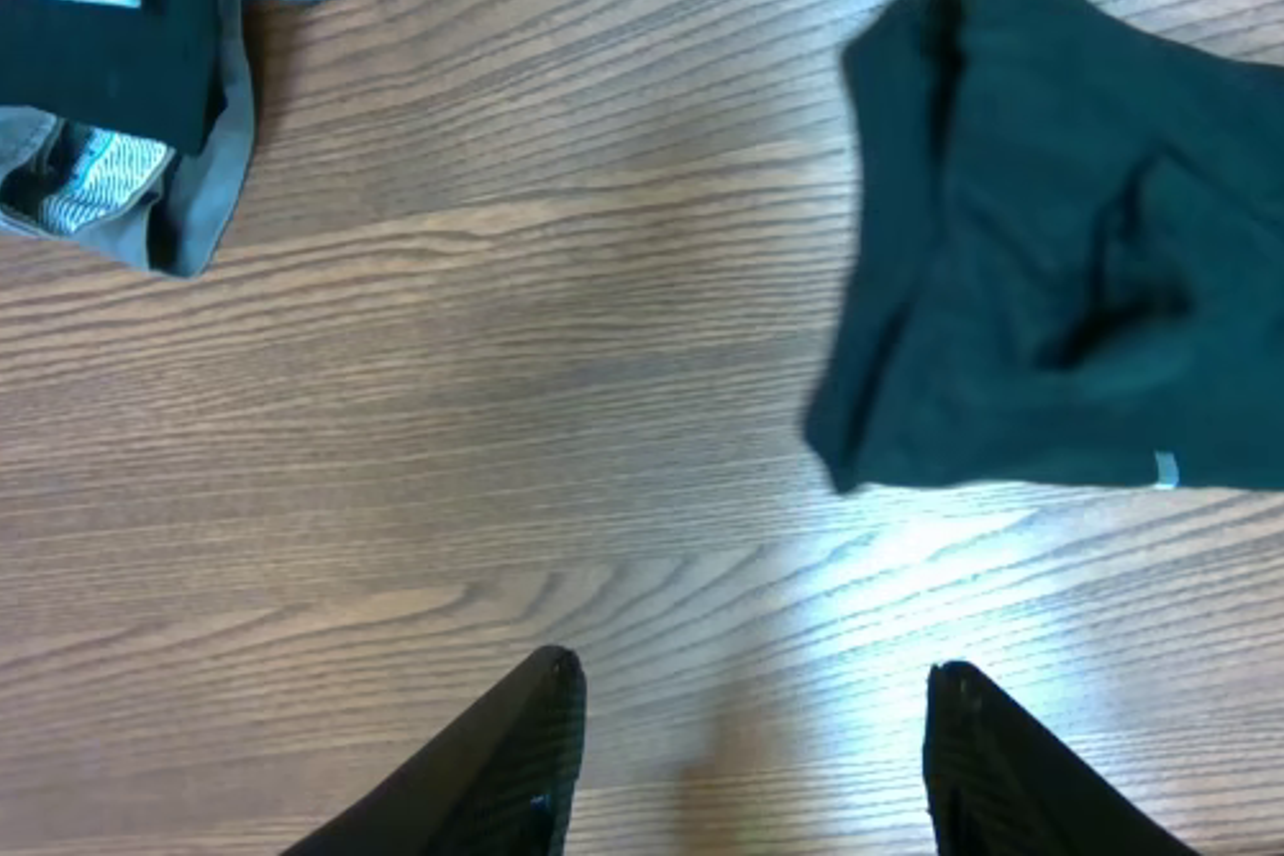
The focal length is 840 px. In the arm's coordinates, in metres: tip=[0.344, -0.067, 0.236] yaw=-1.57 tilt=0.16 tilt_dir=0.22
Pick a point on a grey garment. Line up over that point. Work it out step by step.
Grey garment: pixel (52, 178)
Spot straight below the gripper: (779, 297)
Gap right in the picture ~ -0.237 m
Gap up in the picture ~ 0.047 m
Picture right, in the arm's axes = (cos(yaw), sin(yaw)) = (cos(-1.57), sin(-1.57)) = (0.001, -1.000)
Picture up, in the arm's axes = (-sin(yaw), cos(yaw)) = (1.000, 0.001)
Move = gap right * picture right + gap up * picture up = -0.237 * (0.001, -1.000) + 0.047 * (1.000, 0.001) = (0.047, 0.237) m
New position = tip + move = (0.344, -0.067) + (0.047, 0.237) = (0.391, 0.170) m
Distance to move = sqrt(0.047**2 + 0.237**2) = 0.242 m
Already lined up (within 0.02 m)? 0.242 >= 0.02, so no
